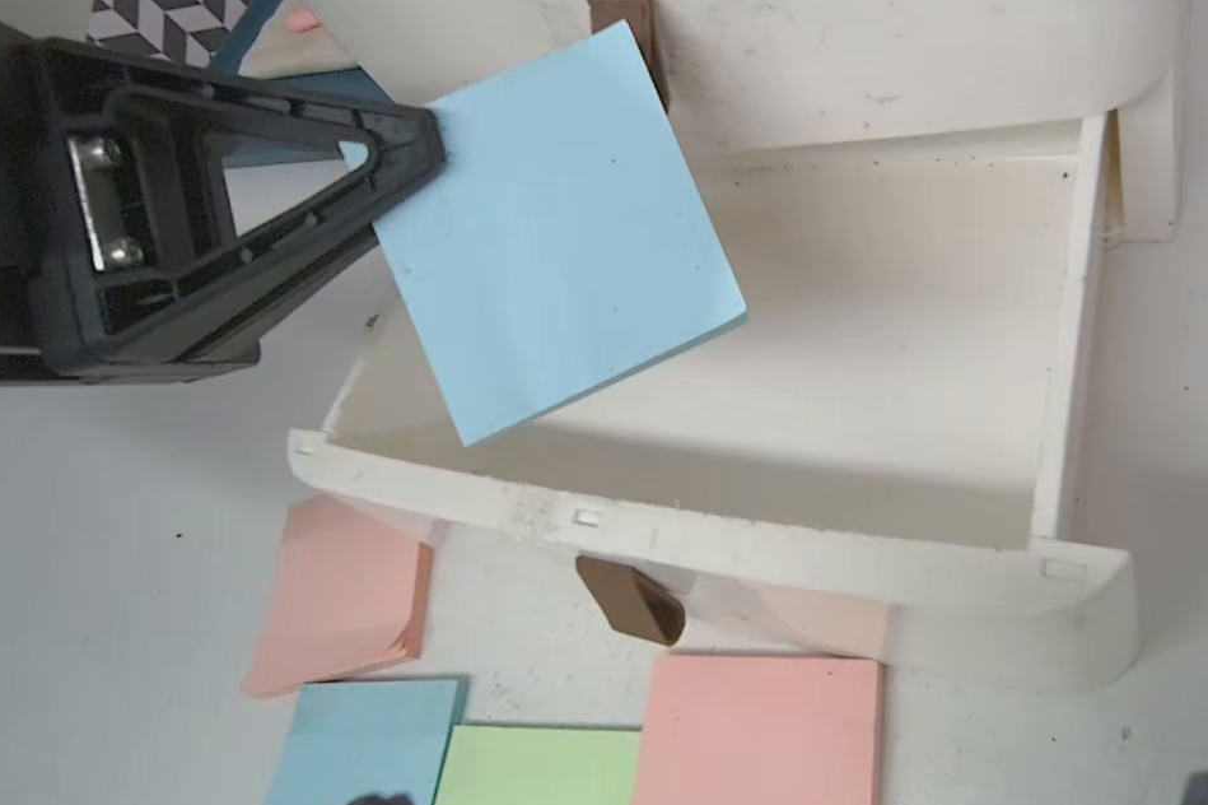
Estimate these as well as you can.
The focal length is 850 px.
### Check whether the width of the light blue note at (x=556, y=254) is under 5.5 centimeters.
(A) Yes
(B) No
B

